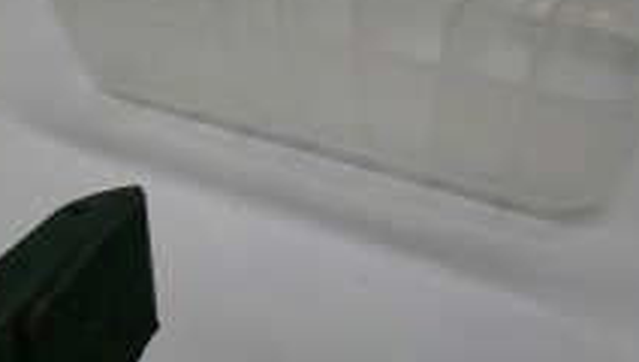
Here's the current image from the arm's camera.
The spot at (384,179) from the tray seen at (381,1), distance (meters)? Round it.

0.06

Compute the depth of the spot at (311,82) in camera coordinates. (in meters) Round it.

0.21

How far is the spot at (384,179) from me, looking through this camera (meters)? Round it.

0.23

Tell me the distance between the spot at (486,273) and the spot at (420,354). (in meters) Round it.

0.04

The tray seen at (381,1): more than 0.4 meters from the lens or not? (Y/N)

N

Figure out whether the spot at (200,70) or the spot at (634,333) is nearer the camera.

spot at (634,333)

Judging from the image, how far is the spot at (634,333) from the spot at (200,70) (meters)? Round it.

0.16

